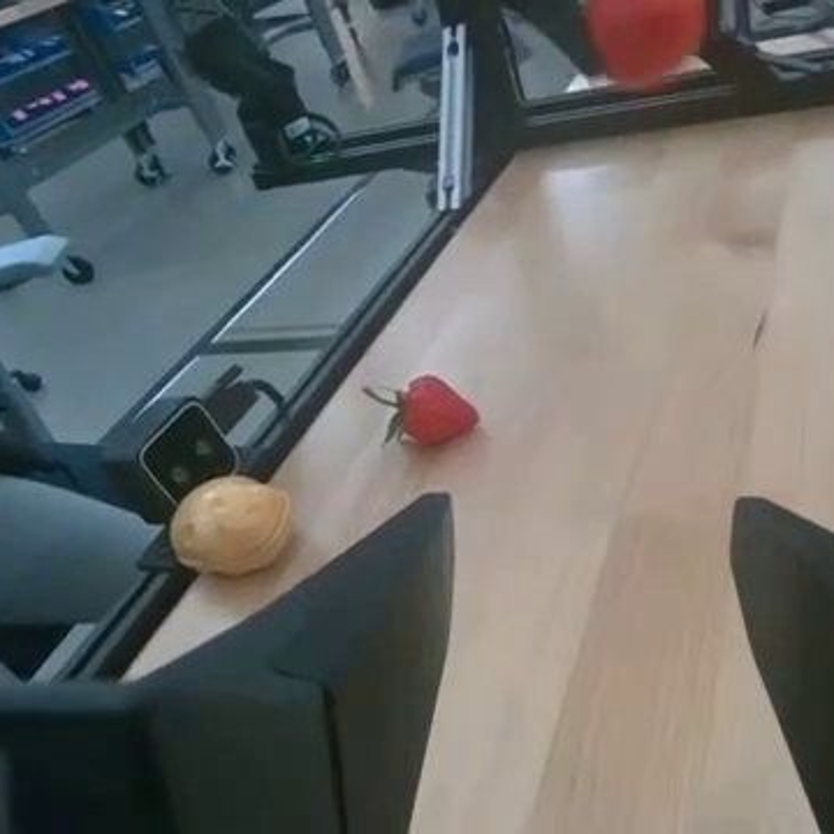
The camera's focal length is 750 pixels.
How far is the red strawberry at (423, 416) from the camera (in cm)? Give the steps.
Actual size ≈ 3.2 cm
Endpoints: (416, 379), (430, 445)
Size in pixels = sqrt((430 - 416)^2 + (445 - 379)^2) = 67 px
Distance from the camera = focal length * actual size / size in pixels = 750 * 3.2 / 67 = 35.8 cm
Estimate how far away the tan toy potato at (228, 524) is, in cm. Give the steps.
Actual size ≈ 5.3 cm
Endpoints: (170, 524), (293, 524)
Size in pixels = 293 - 170 = 123 px
Distance from the camera = focal length * actual size / size in pixels = 750 * 5.3 / 123 = 32.3 cm
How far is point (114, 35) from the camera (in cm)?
382.0
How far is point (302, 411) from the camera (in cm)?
42.9
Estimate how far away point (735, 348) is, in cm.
36.7
